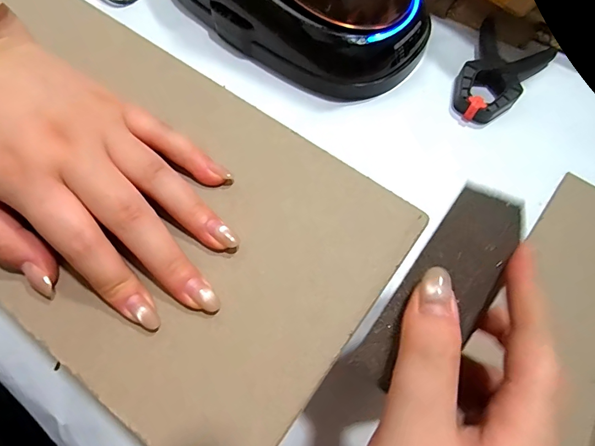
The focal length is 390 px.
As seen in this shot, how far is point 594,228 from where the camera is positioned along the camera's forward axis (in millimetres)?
320

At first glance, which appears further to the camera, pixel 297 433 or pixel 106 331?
pixel 297 433

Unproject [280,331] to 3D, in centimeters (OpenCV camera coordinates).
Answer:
(-0.8, 5.3, 19.0)

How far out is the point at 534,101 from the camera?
0.37 m

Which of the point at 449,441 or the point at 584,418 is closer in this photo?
the point at 449,441

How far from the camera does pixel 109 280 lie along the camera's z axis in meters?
0.18

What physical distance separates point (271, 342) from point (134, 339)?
6.6 centimetres

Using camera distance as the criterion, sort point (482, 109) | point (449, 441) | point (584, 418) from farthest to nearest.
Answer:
1. point (482, 109)
2. point (584, 418)
3. point (449, 441)

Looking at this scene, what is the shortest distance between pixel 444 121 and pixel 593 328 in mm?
207

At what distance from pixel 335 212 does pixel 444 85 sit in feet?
0.80

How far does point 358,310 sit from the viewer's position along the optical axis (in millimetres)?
192

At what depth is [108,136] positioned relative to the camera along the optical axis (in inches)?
7.74

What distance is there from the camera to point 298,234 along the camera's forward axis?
0.21 meters

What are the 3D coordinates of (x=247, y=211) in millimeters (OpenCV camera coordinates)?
(-27, -6, 214)

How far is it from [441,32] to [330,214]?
0.30 metres

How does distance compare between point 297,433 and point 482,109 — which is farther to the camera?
point 482,109

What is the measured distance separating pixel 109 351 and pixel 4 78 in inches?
5.64

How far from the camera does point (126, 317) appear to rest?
0.620 feet

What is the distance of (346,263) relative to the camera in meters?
0.20

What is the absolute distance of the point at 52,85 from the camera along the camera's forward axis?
20.0 cm

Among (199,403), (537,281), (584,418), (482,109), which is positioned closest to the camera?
(199,403)

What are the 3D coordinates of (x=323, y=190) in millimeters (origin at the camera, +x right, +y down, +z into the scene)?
(14, -18, 218)

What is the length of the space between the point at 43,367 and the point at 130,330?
0.520 feet
